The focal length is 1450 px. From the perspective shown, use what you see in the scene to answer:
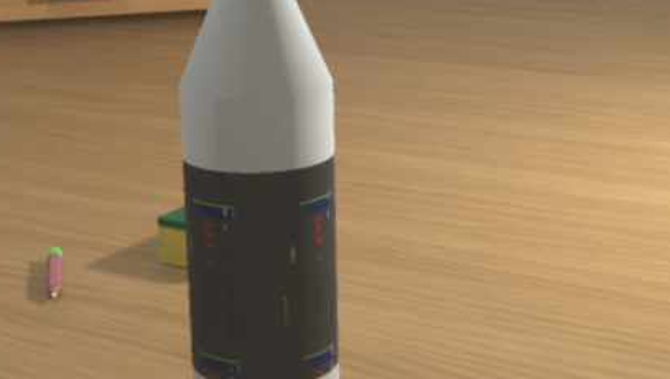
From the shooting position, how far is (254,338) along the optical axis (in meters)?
0.71

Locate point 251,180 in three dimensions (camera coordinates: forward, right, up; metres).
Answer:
(0.693, -0.040, 0.004)

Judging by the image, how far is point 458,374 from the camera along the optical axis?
0.84m

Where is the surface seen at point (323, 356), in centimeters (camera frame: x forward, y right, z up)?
(73.3, -0.6, -8.4)

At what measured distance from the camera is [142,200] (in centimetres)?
119.6

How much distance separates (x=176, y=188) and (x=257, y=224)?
1.767ft

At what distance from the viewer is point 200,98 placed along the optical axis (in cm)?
69.2

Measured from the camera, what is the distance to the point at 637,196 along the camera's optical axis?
1.18m

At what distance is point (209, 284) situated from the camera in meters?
0.72

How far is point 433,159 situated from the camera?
1.31 meters

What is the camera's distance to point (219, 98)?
0.69 metres

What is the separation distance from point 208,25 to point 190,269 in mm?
124

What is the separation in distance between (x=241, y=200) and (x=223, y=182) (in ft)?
0.04

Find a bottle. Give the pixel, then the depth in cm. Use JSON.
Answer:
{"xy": [259, 193], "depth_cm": 69.4}

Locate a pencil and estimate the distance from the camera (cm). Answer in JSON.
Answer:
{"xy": [53, 272], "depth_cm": 98.9}
